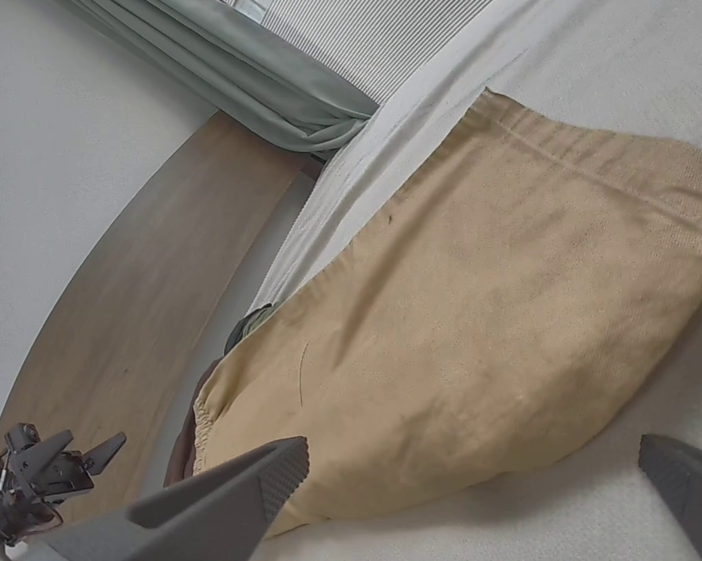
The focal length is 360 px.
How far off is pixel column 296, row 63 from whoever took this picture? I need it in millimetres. 1135
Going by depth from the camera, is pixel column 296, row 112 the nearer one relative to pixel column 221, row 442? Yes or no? No.
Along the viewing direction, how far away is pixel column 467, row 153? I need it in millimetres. 245
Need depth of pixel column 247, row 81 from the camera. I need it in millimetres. 1167
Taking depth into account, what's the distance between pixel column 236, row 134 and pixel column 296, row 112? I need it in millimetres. 248
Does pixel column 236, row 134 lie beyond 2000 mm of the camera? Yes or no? No.
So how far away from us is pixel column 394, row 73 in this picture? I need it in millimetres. 1127
